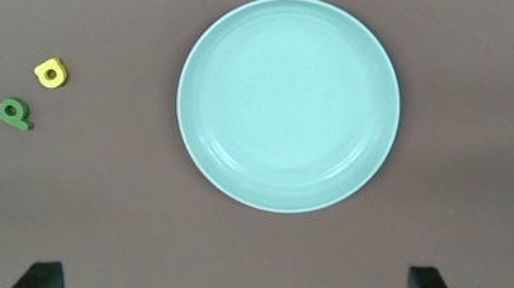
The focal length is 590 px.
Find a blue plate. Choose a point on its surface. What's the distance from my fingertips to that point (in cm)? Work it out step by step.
Where the fingertips would meet: at (241, 279), depth ≈ 16.4 cm
Blue plate: at (287, 103), depth ≈ 54.2 cm
Forward = object depth − fingertip depth = 54.2 − 16.4 = 37.8 cm
Right of the fingertips ≈ 1.8 cm
Down from the fingertips ≈ -2.6 cm
Total distance = √(forward² + right² + down²) = √(37.8² + 1.8² + (-2.6)²) = 37.9 cm
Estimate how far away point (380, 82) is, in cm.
52.5
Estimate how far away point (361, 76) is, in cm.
53.3
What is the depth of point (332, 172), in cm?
54.6
